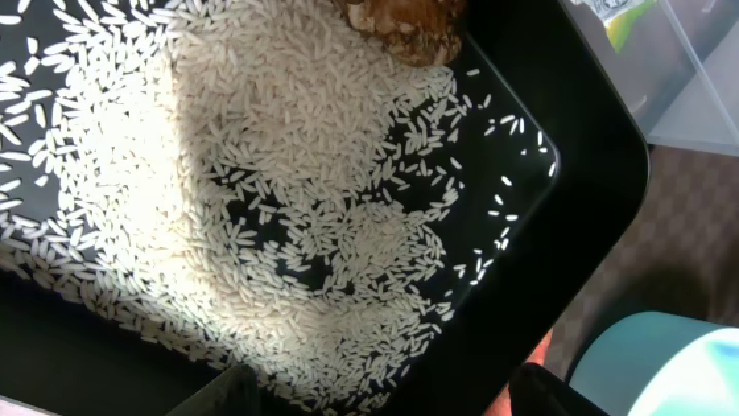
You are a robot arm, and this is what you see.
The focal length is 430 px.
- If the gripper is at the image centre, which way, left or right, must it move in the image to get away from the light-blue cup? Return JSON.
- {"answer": "left"}
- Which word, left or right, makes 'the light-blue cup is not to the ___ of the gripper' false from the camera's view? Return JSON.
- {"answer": "right"}
